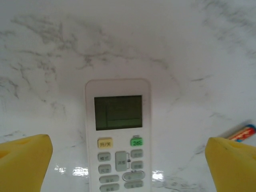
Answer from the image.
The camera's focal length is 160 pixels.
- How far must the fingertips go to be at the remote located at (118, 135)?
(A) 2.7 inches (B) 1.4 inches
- (B) 1.4 inches
